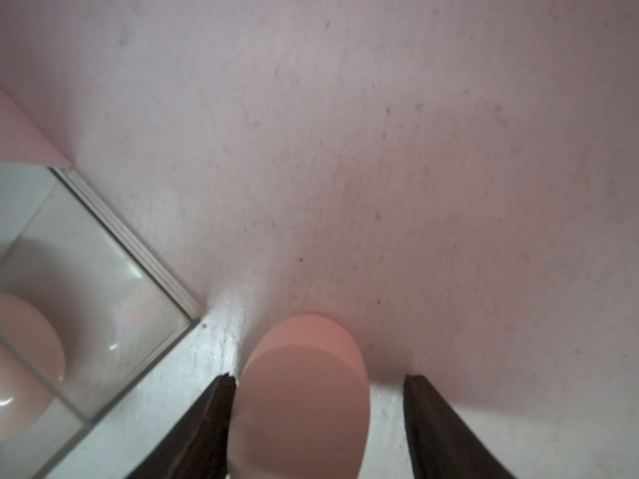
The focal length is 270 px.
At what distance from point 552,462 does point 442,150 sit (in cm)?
11.5

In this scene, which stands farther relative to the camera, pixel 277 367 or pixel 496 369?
pixel 496 369

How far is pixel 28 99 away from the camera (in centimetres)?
9.2

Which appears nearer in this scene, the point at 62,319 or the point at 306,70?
the point at 306,70

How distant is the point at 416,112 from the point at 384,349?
0.246 ft

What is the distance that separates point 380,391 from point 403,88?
0.097 m

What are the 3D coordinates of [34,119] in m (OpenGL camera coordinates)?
(-0.096, 0.038, -0.093)

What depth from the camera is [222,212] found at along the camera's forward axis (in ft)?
0.306

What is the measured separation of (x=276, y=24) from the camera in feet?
0.265

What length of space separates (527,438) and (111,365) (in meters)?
0.161

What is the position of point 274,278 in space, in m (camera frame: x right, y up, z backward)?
(-0.016, -0.013, -0.096)

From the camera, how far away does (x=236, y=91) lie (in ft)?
0.280

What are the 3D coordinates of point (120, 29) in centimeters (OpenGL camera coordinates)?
(-6.2, 6.1, -8.5)

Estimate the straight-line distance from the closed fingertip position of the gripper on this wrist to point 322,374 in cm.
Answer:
2.9

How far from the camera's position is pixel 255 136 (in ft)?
0.287

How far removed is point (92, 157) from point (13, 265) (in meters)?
0.053

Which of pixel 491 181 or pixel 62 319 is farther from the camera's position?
pixel 62 319

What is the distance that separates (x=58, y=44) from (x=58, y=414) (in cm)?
13.4

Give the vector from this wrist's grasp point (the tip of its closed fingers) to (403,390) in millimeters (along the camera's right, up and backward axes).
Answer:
(28, -1, -2)

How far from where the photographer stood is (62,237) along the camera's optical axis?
10.0cm

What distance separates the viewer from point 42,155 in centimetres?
8.9

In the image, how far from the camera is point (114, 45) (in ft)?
0.283

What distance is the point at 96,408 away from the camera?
11.4 cm

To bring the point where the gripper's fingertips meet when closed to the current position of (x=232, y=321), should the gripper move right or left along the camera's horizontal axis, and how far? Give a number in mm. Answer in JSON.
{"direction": "left", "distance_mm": 36}

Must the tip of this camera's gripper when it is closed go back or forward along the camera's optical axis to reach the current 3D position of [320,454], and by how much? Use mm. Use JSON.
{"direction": "back", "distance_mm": 24}
